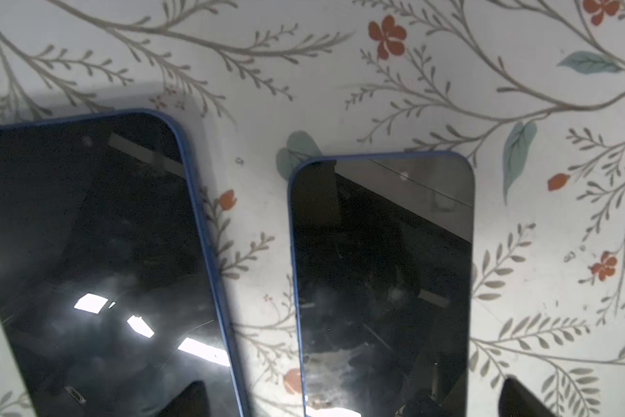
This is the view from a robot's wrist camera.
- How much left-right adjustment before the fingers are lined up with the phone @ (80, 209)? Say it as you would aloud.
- Left: nine centimetres
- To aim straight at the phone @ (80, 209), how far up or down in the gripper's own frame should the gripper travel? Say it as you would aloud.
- Up: four centimetres
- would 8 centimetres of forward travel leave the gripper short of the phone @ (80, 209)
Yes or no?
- No
